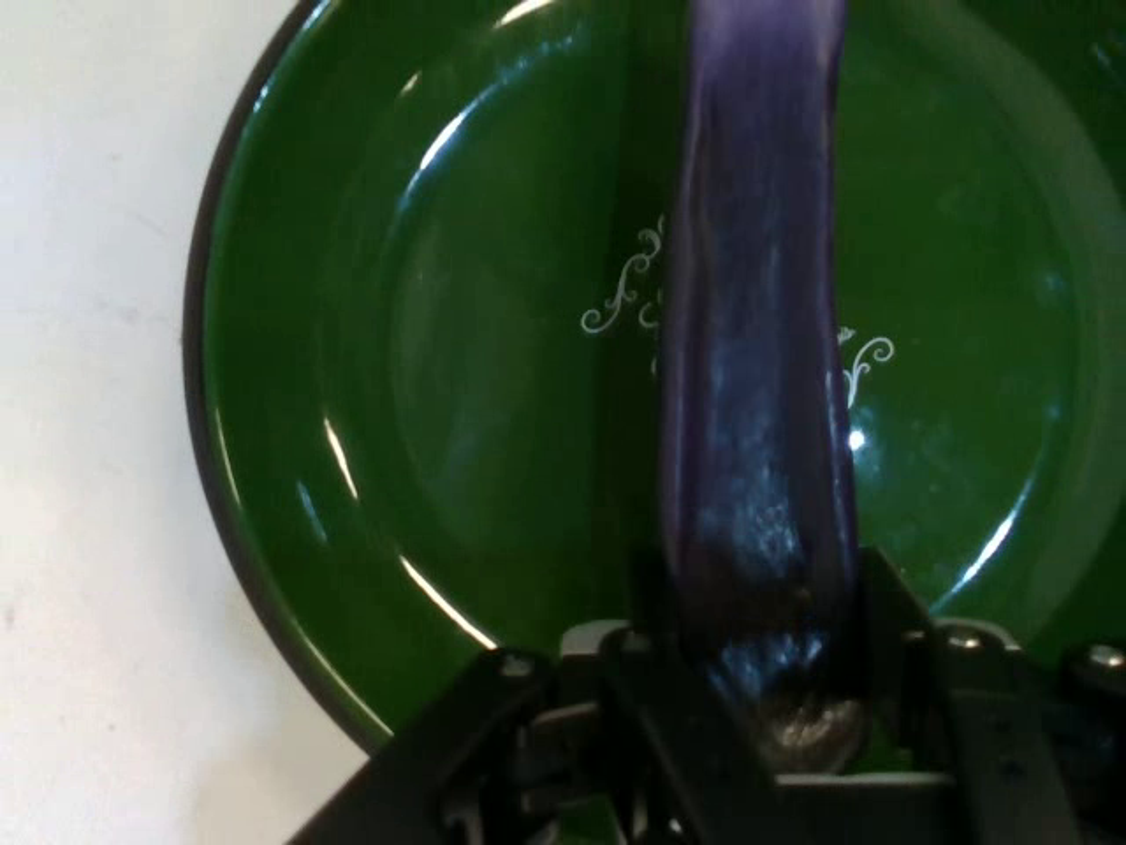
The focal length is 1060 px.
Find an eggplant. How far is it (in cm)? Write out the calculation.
Pixel: (757, 458)
Opposite edges: (662, 388), (842, 383)
Span in the image = sqrt((842 - 662)^2 + (388 - 383)^2) = 180 px
Actual span: about 2.8 cm
Distance from the camera = focal length * actual span / span in the image = 1060 * 2.8 / 180 = 16.5 cm
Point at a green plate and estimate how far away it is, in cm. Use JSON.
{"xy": [424, 317], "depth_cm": 24.6}
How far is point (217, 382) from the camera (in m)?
0.224
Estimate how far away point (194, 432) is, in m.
0.224
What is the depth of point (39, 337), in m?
0.254
